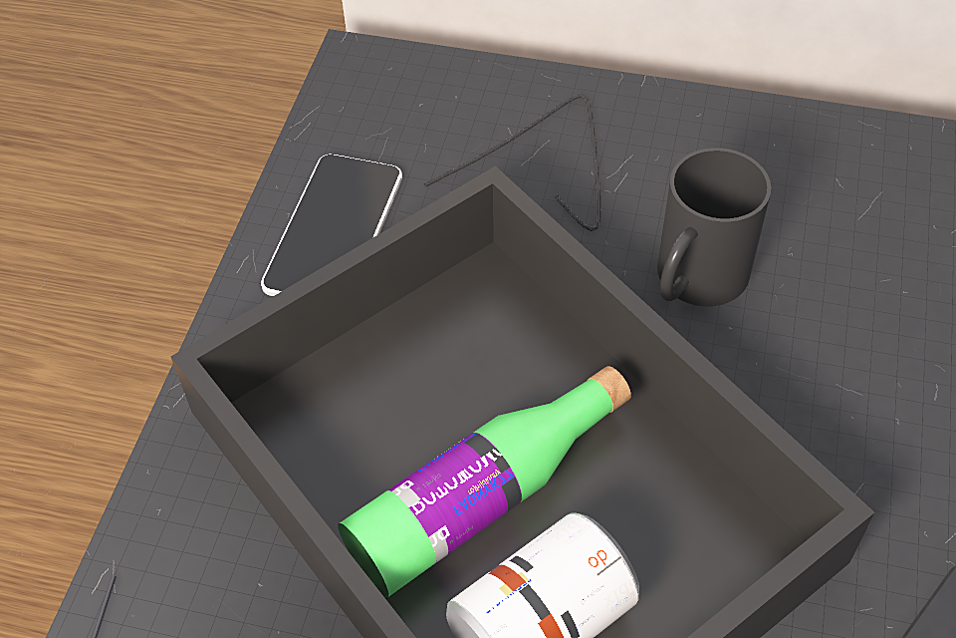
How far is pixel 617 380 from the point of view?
3.003 ft

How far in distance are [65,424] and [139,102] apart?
0.669 meters

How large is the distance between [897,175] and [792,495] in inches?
14.55

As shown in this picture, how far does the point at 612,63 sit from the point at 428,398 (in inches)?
18.81

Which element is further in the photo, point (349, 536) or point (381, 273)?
point (381, 273)

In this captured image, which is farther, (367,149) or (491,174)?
(367,149)

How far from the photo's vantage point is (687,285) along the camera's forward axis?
0.999 m

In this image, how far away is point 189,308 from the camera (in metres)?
1.933

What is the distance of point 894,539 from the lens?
2.906 ft

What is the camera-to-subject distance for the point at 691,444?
3.060ft

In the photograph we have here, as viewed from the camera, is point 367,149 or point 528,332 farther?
point 367,149

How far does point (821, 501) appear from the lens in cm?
83.7

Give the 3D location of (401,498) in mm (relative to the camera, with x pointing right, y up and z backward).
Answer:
(-52, -122, -844)

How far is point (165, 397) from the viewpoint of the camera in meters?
0.971

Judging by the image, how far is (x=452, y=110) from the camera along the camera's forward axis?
115.5cm

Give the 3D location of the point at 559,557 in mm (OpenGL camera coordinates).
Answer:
(52, -153, -799)

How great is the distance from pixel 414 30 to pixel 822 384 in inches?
23.06
